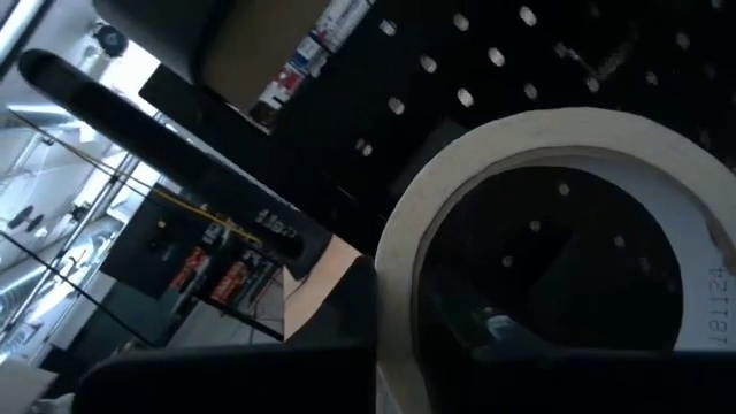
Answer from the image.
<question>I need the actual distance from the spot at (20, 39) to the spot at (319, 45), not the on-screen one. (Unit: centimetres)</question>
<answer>Best guess: 297.1 cm.</answer>
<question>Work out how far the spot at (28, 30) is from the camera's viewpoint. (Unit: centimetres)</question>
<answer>Roughly 217.3 cm.</answer>
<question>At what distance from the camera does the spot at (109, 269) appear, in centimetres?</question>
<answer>About 232.6 cm.</answer>
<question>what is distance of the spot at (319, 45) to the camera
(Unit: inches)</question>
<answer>Close to 8.2 in.</answer>
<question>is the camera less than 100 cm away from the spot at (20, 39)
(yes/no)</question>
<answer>No.</answer>
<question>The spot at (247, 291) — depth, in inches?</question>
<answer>The spot at (247, 291) sits about 134.9 in away.</answer>
